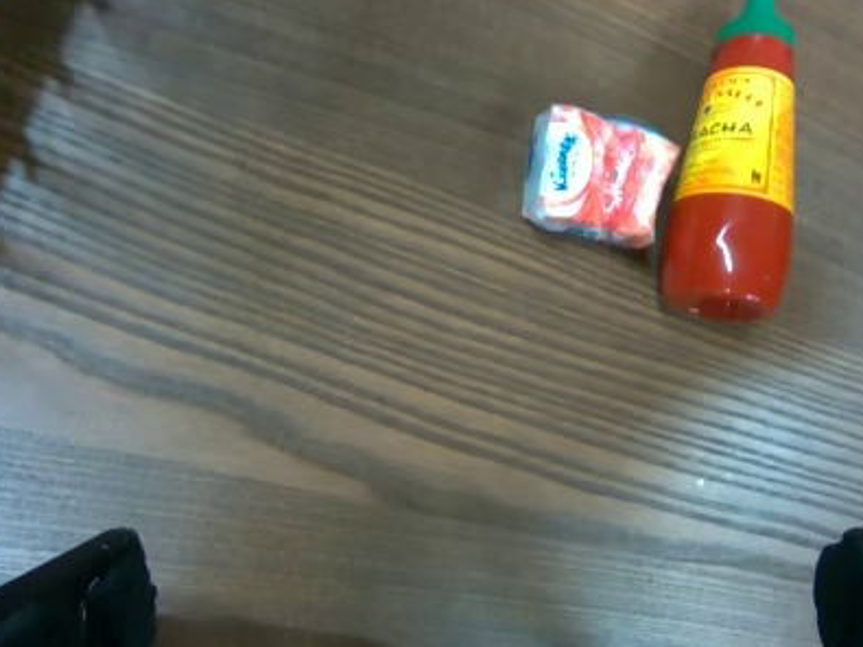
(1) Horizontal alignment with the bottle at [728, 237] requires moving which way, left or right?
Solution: Should be right.
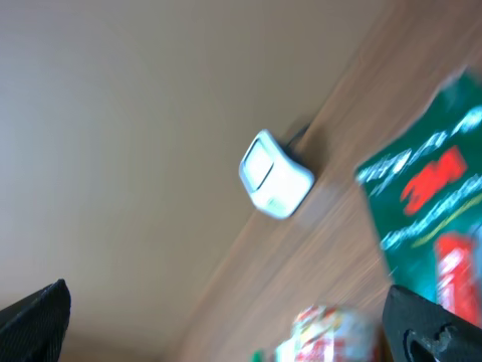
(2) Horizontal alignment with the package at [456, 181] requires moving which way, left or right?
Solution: Should be right.
